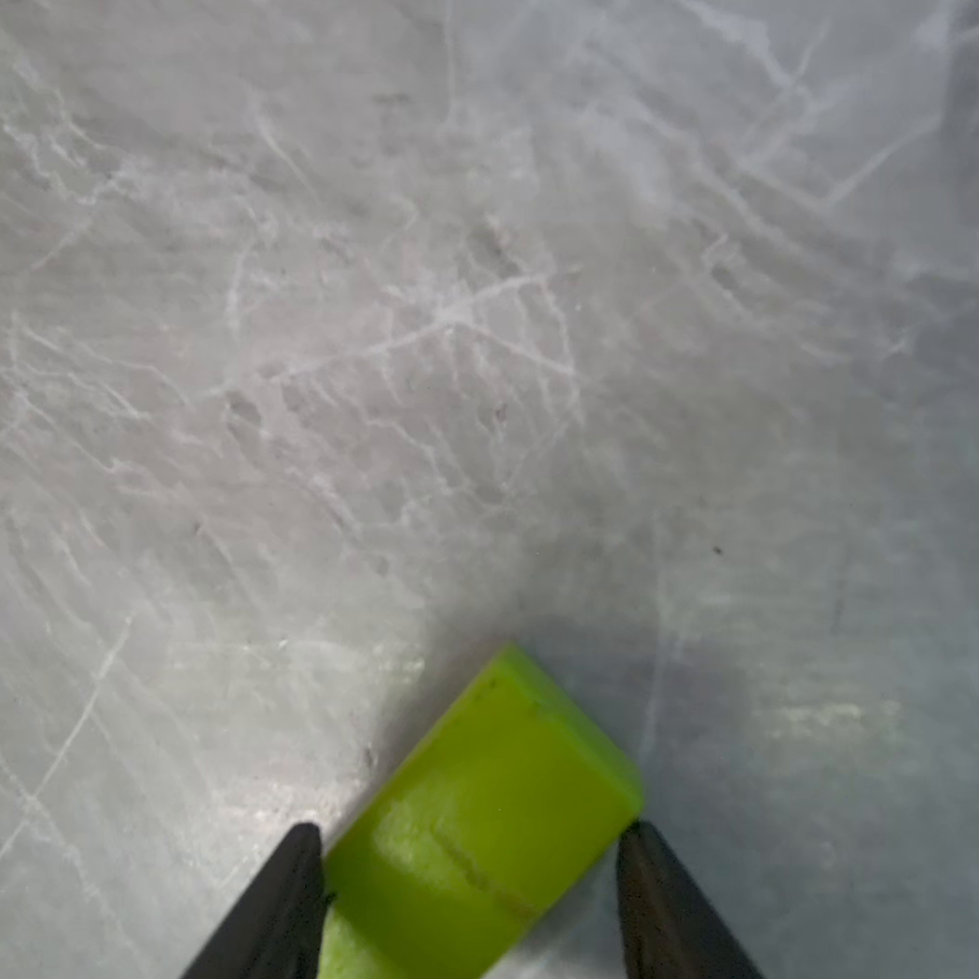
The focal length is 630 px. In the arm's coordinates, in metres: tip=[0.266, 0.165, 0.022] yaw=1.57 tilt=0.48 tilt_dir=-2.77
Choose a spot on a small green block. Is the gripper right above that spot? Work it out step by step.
Small green block: at (467, 883)
Spot straight below the gripper: (477, 859)
Offset right in the image ≈ 0.000 m
Offset up in the image ≈ -0.002 m
Image right, in the arm's axes = (cos(yaw), sin(yaw)) = (cos(1.57), sin(1.57)) = (0.001, 1.000)
Image up, in the arm's axes = (-sin(yaw), cos(yaw)) = (-1.000, 0.001)
Move = offset right · image right + offset up · image up = 0.000 · (0.001, 1.000) + (-0.002) · (-1.000, 0.001) = (0.002, 0.000) m
Target = tip + move = (0.266, 0.165) + (0.002, 0.000) = (0.268, 0.165) m
Distance to move = √(0.002² + 0.000²) = 0.002 m
Lined up (within 0.02 m)? 0.002 < 0.02, so yes
